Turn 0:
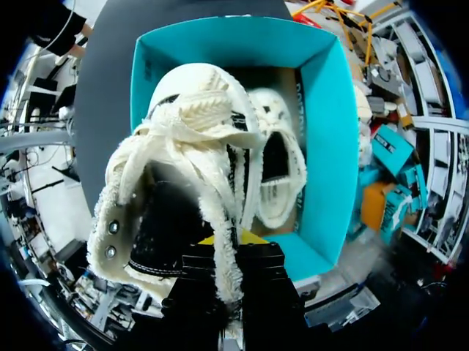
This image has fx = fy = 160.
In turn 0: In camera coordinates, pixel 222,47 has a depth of 0.186 m.
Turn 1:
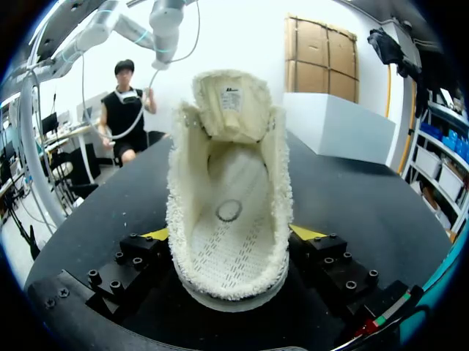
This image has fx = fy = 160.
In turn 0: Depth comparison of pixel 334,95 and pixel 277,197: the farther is pixel 277,197.
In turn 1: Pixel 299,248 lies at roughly 0.082 m from the camera.
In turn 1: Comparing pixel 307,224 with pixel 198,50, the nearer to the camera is pixel 307,224.
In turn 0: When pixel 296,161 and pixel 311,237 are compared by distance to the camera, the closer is pixel 296,161.
